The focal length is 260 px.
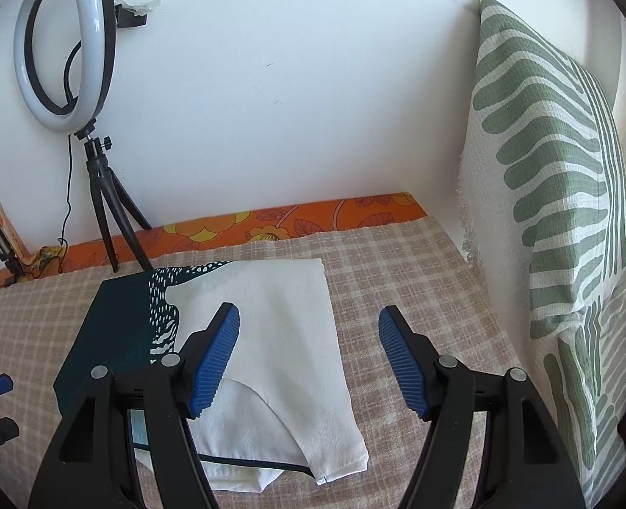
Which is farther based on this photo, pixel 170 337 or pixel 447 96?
pixel 447 96

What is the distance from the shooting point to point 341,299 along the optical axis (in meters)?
0.316

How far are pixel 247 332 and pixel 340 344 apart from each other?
0.108 meters

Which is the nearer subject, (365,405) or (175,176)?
(365,405)

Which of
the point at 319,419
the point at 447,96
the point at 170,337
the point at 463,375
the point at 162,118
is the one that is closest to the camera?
the point at 463,375

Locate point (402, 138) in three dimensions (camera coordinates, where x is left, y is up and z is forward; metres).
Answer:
(-0.146, 0.187, 0.381)

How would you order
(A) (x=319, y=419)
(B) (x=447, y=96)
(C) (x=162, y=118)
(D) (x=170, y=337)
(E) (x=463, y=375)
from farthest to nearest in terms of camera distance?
1. (B) (x=447, y=96)
2. (C) (x=162, y=118)
3. (D) (x=170, y=337)
4. (A) (x=319, y=419)
5. (E) (x=463, y=375)

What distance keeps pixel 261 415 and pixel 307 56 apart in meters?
0.390

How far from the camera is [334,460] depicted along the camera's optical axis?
0.158m

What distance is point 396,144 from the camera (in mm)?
388

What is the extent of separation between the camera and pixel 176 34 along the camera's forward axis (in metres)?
0.198

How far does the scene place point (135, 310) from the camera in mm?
223

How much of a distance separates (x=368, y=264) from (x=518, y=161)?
269 millimetres

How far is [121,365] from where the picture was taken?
182mm

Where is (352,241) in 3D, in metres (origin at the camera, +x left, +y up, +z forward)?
(-0.057, 0.019, 0.380)

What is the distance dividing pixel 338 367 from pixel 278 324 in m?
0.066

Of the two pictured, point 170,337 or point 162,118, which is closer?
point 170,337

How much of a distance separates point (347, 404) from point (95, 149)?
401 millimetres

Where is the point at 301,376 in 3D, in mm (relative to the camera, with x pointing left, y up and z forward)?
(9, -102, 202)

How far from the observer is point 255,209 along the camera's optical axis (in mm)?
435

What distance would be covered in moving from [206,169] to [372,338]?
32.5 centimetres

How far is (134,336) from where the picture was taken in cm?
20.5

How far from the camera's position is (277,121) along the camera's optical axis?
32.7 cm
